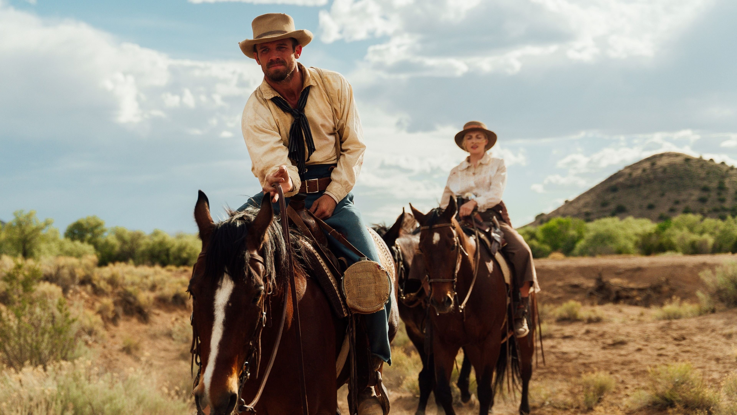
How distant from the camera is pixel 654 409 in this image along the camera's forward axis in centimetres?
743

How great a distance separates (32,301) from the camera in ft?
34.0

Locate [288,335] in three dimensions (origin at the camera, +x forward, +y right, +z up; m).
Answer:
(2.93, -0.43, -0.69)

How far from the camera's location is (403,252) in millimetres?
7422

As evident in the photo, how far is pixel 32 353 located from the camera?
9102 millimetres

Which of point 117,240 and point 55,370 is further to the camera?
point 117,240

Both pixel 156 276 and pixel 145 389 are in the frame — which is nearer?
pixel 145 389

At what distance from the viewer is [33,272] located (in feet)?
34.0

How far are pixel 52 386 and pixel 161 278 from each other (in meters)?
11.1

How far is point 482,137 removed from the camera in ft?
24.3

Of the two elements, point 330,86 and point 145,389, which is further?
point 145,389

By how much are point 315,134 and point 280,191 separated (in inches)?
40.1

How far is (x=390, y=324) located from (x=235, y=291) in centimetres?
198

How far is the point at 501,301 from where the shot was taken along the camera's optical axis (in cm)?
644

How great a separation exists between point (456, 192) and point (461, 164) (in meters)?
0.41

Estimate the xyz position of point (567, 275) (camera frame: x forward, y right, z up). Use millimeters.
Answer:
(20328, 7393, -2541)

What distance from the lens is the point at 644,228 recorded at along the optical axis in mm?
41000

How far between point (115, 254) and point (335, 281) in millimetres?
27801

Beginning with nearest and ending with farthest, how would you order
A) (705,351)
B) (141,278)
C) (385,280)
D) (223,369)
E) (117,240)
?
(223,369), (385,280), (705,351), (141,278), (117,240)

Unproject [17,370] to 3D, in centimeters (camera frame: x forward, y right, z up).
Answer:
(880, -566, -262)

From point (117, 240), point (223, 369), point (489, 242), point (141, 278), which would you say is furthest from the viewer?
point (117, 240)

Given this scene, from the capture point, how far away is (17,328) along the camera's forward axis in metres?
9.09

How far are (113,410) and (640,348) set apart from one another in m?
9.41
